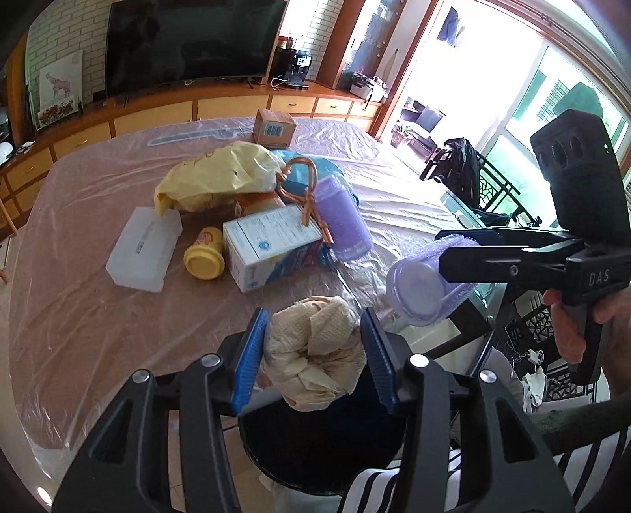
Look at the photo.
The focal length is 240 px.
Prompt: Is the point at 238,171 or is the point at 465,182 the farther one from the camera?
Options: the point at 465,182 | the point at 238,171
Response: the point at 465,182

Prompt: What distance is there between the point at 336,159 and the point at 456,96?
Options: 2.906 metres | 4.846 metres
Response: 2.906 metres

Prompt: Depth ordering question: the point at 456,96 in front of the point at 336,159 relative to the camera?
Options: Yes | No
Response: No

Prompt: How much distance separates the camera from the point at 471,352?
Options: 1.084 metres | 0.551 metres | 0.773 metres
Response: 1.084 metres

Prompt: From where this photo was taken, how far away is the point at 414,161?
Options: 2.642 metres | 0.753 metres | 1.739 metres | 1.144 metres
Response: 2.642 metres

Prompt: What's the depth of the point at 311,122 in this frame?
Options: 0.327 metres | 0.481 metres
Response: 0.481 metres

